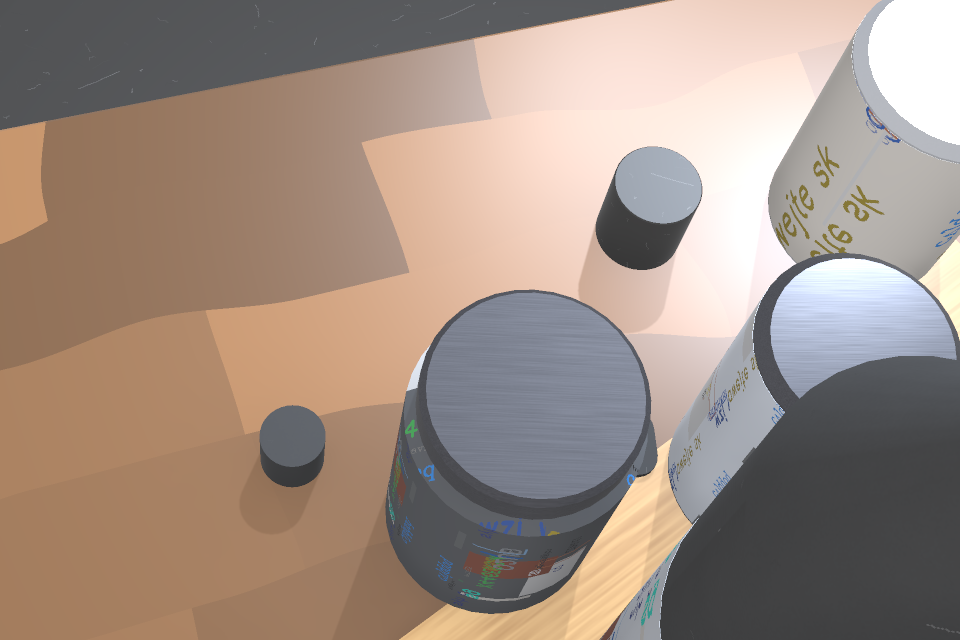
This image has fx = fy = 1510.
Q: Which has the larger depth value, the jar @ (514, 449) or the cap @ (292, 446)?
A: The cap
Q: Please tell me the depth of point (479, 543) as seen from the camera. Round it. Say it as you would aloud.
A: Forty-six centimetres
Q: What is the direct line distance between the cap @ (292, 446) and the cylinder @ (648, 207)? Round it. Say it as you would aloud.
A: Sixteen centimetres
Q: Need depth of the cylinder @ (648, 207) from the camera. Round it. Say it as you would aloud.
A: Fifty-seven centimetres
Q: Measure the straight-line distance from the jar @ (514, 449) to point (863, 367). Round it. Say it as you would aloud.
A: Thirteen centimetres
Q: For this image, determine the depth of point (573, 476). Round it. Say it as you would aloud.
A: Forty-three centimetres
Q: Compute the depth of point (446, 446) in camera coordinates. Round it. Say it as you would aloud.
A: Forty-three centimetres
